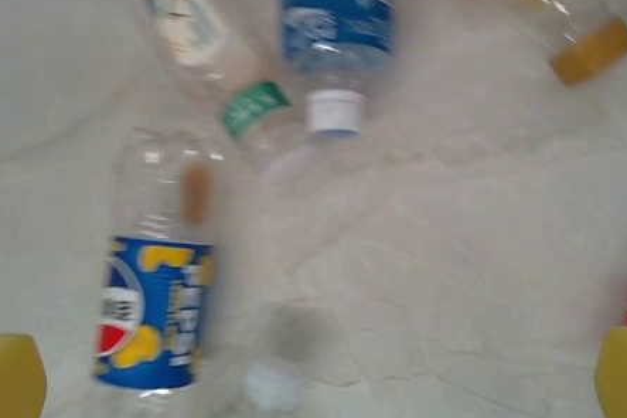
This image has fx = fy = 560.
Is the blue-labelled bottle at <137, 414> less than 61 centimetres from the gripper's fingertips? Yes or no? yes
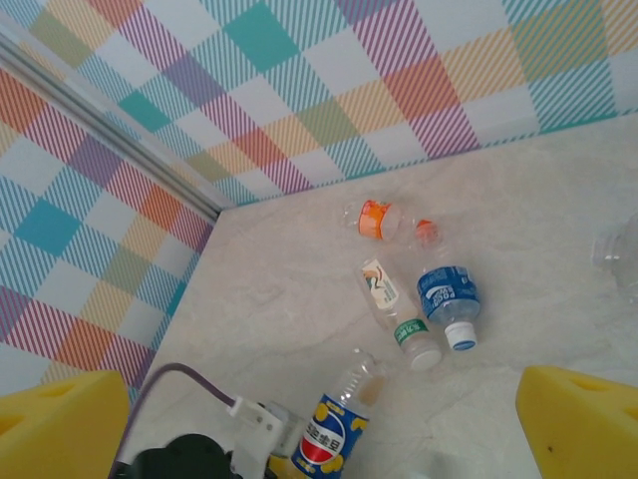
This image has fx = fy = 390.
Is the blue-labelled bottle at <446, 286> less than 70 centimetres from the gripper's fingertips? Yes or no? yes
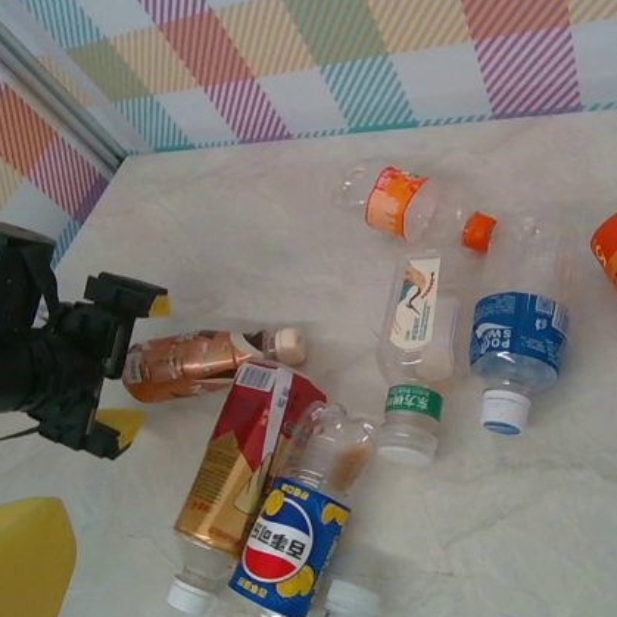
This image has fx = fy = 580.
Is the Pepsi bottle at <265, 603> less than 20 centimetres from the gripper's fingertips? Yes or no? no
